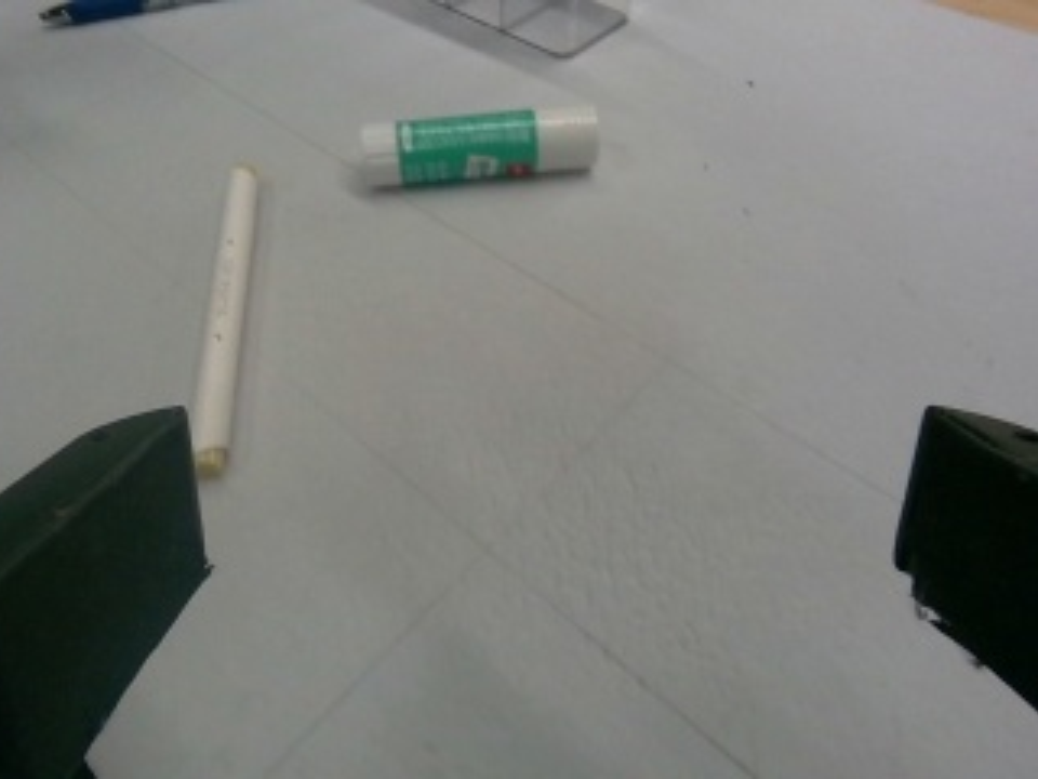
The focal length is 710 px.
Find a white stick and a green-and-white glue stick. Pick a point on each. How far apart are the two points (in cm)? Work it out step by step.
White stick: pixel (218, 306), depth ≈ 24.7 cm
Green-and-white glue stick: pixel (478, 144), depth ≈ 28.3 cm
Difference across the image ≈ 11.5 cm
Depth difference = 28.3 - 24.7 = 3.6 cm
Total distance = sqrt(difference across the image^2 + depth difference^2) = sqrt(11.5^2 + 3.6^2) = 12.1 cm
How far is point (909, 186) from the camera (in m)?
0.29
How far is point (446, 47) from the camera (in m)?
0.37
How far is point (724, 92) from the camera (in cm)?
33.6
